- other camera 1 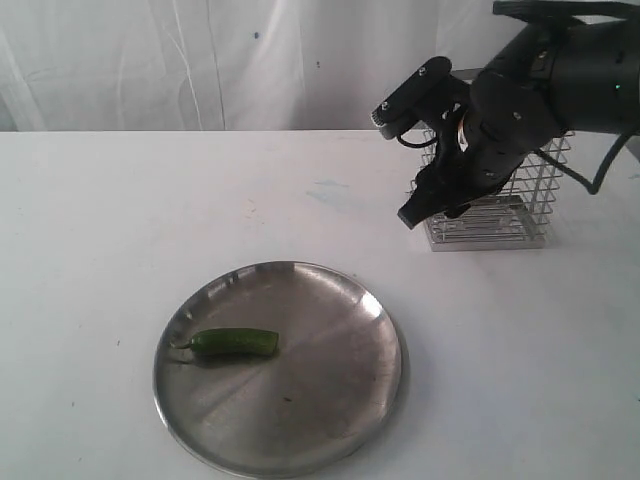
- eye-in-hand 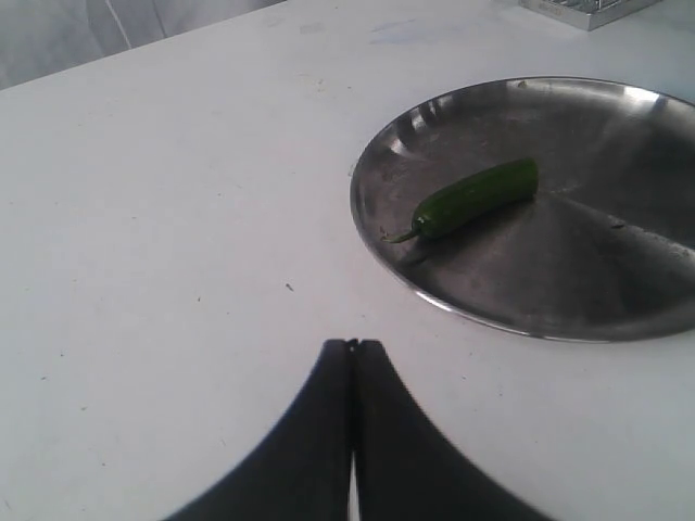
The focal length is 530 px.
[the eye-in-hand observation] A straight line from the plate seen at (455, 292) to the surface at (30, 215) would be 34.3cm long.
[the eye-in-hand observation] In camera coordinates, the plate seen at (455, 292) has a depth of 30.4cm.
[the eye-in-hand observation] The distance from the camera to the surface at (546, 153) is 38.3cm.
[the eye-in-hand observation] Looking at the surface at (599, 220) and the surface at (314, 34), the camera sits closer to the surface at (599, 220).
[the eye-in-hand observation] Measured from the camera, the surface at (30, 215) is 43.2cm away.
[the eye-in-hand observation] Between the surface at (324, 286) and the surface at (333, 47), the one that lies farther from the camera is the surface at (333, 47).
